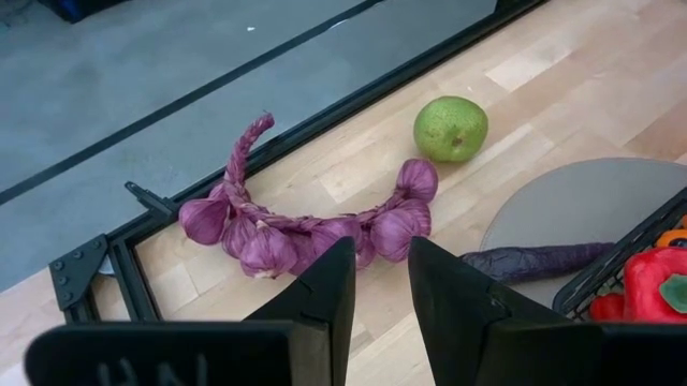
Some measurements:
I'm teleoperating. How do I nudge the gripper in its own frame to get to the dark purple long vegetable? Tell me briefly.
Approximately 17.0 centimeters right, 11.1 centimeters down and 19.2 centimeters forward.

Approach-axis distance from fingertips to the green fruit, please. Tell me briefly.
About 27.9 centimeters along the axis.

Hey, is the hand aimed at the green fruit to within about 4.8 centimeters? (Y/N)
N

